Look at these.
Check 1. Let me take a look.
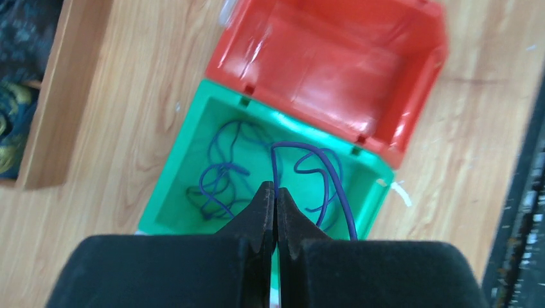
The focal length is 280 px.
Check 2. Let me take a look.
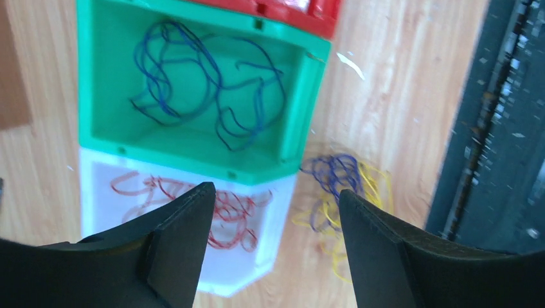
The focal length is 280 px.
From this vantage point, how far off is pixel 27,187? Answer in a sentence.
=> Pixel 27,187 sits about 324 millimetres away.
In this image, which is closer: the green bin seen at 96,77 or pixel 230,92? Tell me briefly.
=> the green bin seen at 96,77
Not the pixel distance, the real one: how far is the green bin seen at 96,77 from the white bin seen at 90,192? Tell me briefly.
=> Looks like 98 millimetres.
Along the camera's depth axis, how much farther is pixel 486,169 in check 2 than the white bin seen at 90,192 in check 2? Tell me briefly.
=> Around 59 millimetres deeper.
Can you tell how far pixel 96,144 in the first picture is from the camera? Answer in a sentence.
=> Pixel 96,144 in the first picture sits about 274 millimetres away.
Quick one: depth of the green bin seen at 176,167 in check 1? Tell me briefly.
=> 199 millimetres or so.
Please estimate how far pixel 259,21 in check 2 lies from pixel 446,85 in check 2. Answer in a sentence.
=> I get 194 millimetres.
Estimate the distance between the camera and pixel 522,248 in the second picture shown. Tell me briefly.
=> Roughly 315 millimetres from the viewpoint.
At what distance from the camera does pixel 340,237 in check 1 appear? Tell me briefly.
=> Estimated at 264 millimetres.
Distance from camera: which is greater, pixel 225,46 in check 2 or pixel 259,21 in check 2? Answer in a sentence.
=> The more distant is pixel 225,46 in check 2.
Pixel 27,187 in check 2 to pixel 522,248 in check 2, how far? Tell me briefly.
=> About 581 millimetres apart.
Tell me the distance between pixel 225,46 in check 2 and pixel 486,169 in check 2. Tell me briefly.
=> 298 millimetres
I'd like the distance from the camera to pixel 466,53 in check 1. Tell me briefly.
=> Close to 284 millimetres.
